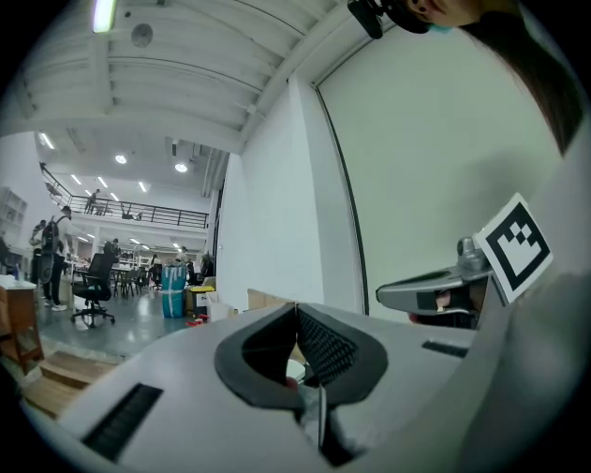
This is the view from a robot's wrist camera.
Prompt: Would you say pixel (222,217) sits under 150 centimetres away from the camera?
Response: no

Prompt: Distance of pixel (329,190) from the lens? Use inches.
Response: 22.1 inches

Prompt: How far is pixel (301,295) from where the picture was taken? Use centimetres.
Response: 49.2 centimetres

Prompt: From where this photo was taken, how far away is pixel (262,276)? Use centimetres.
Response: 78.2 centimetres

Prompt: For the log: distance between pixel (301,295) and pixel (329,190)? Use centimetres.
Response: 42.9 centimetres

